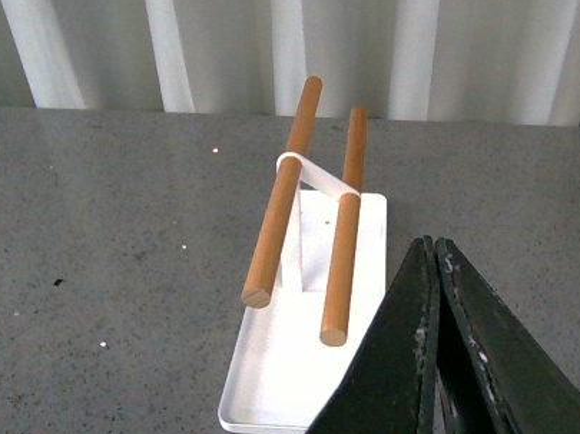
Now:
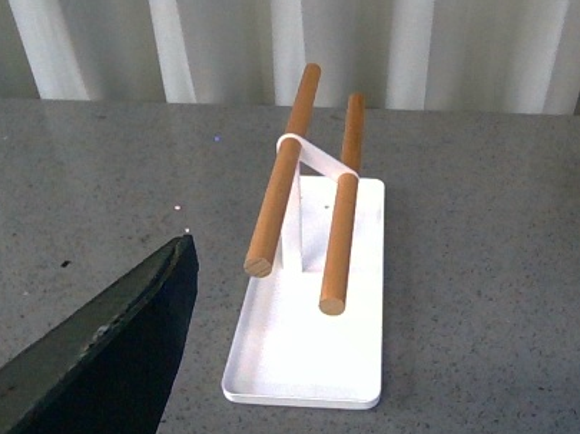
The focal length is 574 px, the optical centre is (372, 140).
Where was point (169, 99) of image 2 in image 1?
[167, 108]
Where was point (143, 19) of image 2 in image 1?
[141, 27]
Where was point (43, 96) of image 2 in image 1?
[39, 105]
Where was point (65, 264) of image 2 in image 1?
[57, 282]
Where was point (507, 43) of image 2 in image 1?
[512, 53]
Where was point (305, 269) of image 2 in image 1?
[305, 289]
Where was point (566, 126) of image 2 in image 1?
[572, 139]
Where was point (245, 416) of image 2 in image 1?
out of view
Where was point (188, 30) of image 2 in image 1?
[186, 39]
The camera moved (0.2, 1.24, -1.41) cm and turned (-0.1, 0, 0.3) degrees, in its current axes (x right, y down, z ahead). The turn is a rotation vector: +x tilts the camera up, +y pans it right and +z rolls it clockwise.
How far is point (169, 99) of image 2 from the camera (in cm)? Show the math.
In image 1: (167, 108)
Lens distortion: small
Without the rotation = (167, 108) rotated by (0.1, 0, -0.3) degrees = (167, 108)
Shift in y = 108 - 99 = 9 px, too small to triangulate
Depth ≈ 72.4 cm
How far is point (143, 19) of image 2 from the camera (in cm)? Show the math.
In image 1: (141, 27)
Lens distortion: small
Without the rotation = (141, 27) rotated by (0.1, 0, -0.3) degrees = (140, 27)
Shift in y = 27 - 19 = 8 px, too small to triangulate
Depth ≈ 69.6 cm
